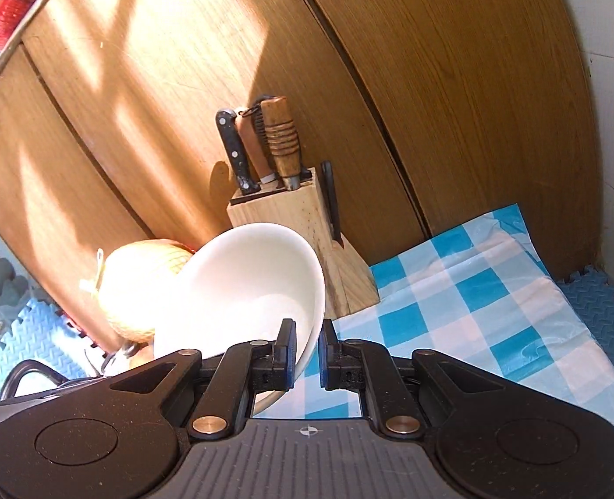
Prompt: Estimate, in the real 3D scene, the distance from the surface at (568, 183) to the surface at (556, 195). Report lengths in millimetres. Digits only.
Response: 34

Prompt: How much distance separates the camera from the surface at (315, 425) in millimetres? Digits only.
Response: 57

Prompt: What depth would a depth sensor at the camera report for the surface at (92, 131) in millimetres? Digits only.
Response: 386

Prompt: What's the depth to the surface at (556, 195) in millimetres? Digits only.
Response: 437

Prompt: Which object, the surface at (273, 150) or the surface at (338, 163), has more distance to the camera?
Response: surface at (338, 163)

